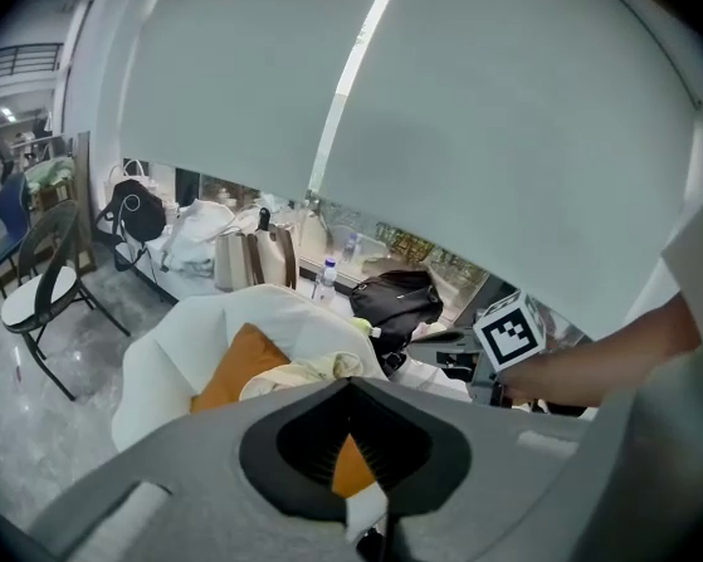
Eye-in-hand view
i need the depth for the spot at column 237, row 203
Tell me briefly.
About 113.3 cm.

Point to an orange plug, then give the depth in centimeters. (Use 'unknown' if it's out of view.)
unknown

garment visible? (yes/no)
yes

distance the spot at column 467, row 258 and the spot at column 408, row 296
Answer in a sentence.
It's about 26.6 cm.

